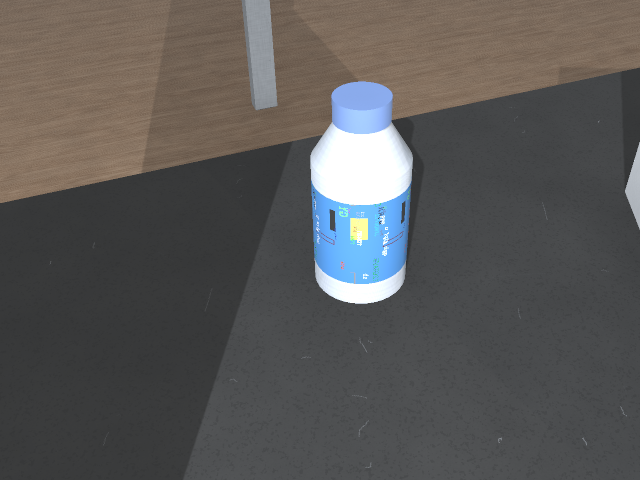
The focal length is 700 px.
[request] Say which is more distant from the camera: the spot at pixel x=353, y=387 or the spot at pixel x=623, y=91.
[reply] The spot at pixel x=623, y=91
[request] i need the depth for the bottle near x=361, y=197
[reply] 349 mm
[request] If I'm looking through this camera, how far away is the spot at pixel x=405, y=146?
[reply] 359 mm
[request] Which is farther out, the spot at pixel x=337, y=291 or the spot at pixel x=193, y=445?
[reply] The spot at pixel x=337, y=291
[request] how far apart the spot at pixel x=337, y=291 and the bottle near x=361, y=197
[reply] 69 mm
